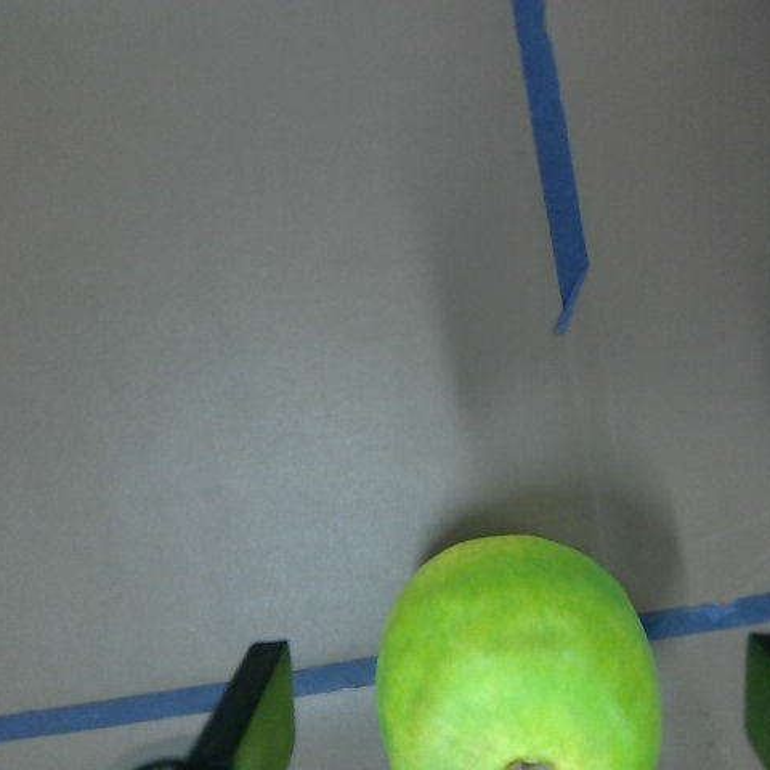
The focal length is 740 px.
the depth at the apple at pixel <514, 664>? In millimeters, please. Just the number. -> 187
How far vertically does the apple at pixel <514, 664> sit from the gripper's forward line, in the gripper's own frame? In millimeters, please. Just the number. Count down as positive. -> 15
